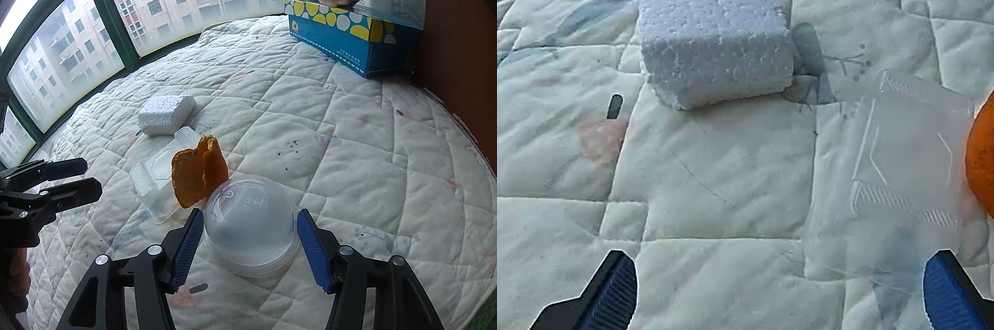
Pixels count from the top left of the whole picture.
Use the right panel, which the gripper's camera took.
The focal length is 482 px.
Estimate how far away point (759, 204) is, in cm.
18.0
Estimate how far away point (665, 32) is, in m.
0.185
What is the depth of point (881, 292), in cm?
16.7
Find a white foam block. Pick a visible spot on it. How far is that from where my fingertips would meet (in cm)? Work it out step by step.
Where the fingertips would meet: pixel (775, 258), depth: about 13.1 cm
White foam block: pixel (712, 57), depth: about 18.9 cm
Forward = object depth - fingertip depth = 18.9 - 13.1 = 5.8 cm
Right of the fingertips: about -2.5 cm
Down from the fingertips: about -6.5 cm
Straight-line distance = sqrt(forward^2 + right^2 + down^2) = sqrt(5.8^2 + (-2.5)^2 + (-6.5)^2) = 9.1 cm
